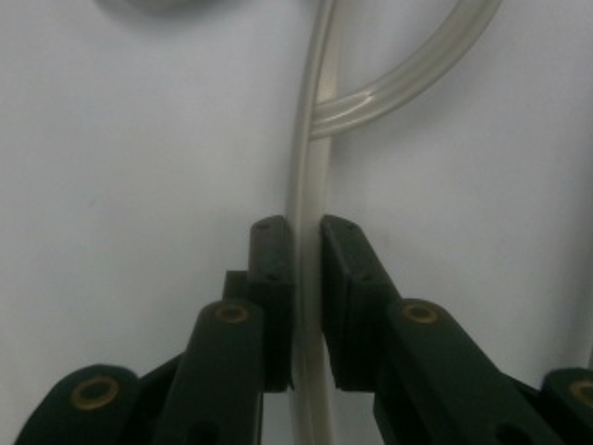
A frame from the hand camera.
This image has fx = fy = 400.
Could you tell me how far apart the point at 45,184 and the point at 367,225 really are?
(A) 20.1 centimetres
(B) 10.2 centimetres
Answer:
(B)
Estimate the distance between the camera and the point at 45,184.
(A) 24.0 centimetres
(B) 12.3 centimetres
Answer:
(B)
depth from camera for the point at 458,156
(A) 5.9 centimetres
(B) 4.1 centimetres
(C) 8.5 centimetres
(D) 12.2 centimetres
Answer:
(D)
How far is the point at 590,186 from me, looking through this camera?
(A) 25.0 centimetres
(B) 12.1 centimetres
(C) 5.8 centimetres
Answer:
(B)
